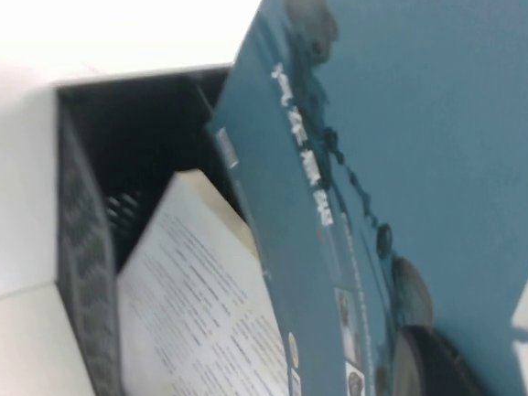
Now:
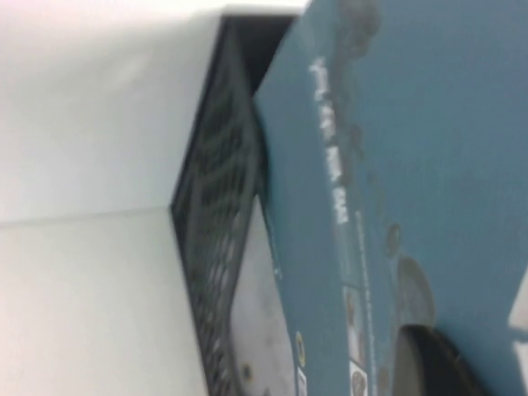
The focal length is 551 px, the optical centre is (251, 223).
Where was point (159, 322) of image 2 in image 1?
[53, 390]
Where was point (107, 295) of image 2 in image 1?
out of view
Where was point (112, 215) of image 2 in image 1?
out of view
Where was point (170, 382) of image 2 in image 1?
out of view
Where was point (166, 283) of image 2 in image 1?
[55, 349]
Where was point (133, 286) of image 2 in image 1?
[19, 359]
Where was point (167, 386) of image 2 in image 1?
out of view
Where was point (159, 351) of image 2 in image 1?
out of view
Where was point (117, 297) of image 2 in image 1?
[3, 373]
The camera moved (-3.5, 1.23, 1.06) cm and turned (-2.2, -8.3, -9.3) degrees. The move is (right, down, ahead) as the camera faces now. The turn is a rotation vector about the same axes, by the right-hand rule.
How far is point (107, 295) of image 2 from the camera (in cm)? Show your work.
Same point in image 1: out of view, so can't triangulate
Depth by eye ≈ 46.3 cm
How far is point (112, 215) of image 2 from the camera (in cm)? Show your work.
Same point in image 1: out of view, so can't triangulate
Depth by eye ≈ 49.4 cm
